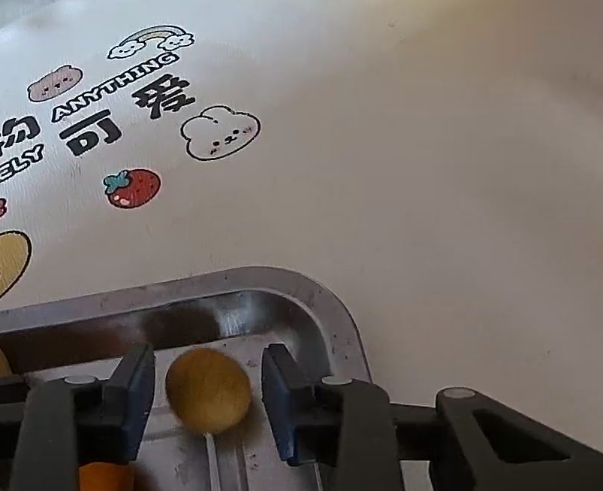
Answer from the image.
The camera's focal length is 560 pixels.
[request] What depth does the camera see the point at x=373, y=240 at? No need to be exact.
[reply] 23 cm
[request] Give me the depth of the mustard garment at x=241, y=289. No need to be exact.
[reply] no mustard garment visible
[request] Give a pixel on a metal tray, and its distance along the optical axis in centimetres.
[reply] x=321, y=322, 18 cm
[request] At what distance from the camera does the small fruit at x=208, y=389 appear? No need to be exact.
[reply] 17 cm
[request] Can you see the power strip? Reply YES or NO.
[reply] NO
